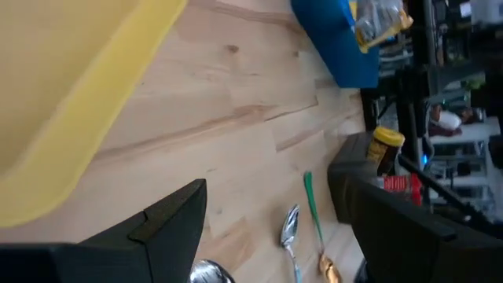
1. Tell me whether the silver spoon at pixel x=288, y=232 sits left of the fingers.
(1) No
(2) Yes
(1) No
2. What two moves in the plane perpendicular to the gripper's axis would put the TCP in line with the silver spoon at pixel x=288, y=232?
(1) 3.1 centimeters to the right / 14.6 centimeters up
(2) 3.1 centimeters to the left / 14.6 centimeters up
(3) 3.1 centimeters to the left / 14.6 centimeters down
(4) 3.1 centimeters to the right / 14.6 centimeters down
(4) 3.1 centimeters to the right / 14.6 centimeters down
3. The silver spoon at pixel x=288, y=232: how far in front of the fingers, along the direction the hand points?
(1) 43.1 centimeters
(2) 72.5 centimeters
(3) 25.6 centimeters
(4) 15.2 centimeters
(4) 15.2 centimeters
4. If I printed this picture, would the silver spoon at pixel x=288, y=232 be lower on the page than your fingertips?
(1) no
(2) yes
(2) yes
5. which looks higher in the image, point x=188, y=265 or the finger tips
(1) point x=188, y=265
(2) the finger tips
(2) the finger tips
